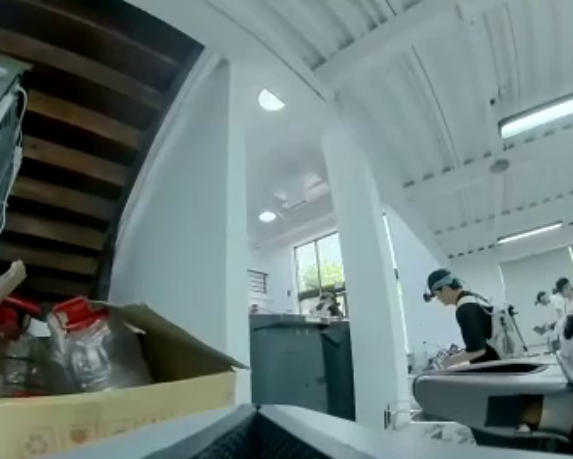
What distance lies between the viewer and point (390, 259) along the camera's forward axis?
4.798 feet

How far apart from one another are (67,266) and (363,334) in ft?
7.068

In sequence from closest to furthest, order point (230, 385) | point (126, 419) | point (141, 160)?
point (126, 419) < point (230, 385) < point (141, 160)

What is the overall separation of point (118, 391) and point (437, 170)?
331.1 cm

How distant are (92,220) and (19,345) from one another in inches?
59.97

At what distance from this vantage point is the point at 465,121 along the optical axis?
2.138 m

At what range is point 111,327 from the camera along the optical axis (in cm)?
49.2

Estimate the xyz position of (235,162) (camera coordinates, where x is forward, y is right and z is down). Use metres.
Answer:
(1.042, -0.202, -0.278)

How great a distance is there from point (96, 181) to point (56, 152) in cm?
32.3

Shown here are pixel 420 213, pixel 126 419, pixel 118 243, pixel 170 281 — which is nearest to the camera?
pixel 126 419

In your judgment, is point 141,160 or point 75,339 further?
point 141,160

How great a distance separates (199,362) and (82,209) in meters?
1.576

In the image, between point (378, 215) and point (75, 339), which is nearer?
point (75, 339)

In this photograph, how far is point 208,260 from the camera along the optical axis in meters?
0.897

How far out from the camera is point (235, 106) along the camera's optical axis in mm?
1200

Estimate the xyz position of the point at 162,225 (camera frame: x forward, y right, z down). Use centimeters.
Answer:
(132.6, -68.0, -4.2)

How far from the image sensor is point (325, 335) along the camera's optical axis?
4.659 feet

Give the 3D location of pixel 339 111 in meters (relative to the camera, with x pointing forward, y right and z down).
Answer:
(1.854, 0.387, -0.858)

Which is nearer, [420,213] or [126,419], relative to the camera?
[126,419]

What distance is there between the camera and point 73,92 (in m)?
1.139

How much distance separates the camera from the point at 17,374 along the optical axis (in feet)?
1.009

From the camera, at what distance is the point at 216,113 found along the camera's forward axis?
4.050 feet

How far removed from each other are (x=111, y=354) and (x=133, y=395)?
294mm
